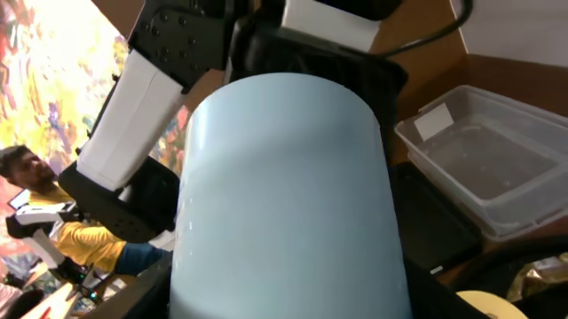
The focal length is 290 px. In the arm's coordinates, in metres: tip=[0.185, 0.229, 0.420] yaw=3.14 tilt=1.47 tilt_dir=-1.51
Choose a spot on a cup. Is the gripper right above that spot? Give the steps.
Cup: pixel (284, 195)
Spot straight below the gripper: (280, 263)
Error right in the picture ≈ 0.021 m
Error up in the picture ≈ -0.009 m, after correcting for the viewing angle (in raw pixels, the point is above the landing spot)
Picture right, in the arm's axes = (cos(yaw), sin(yaw)) = (cos(3.14), sin(3.14)) = (-1.000, 0.002)
Picture up, in the arm's axes = (-sin(yaw), cos(yaw)) = (-0.002, -1.000)
Move = error right × picture right + error up × picture up = 0.021 × (-1.000, 0.002) + (-0.009) × (-0.002, -1.000) = (-0.021, 0.009) m
Goal = tip + move = (0.185, 0.229) + (-0.021, 0.009) = (0.164, 0.238) m
Length of the move = √((-0.021)² + 0.009²) = 0.023 m
Lined up (within 0.02 m)? 0.023 ≥ 0.02, so no
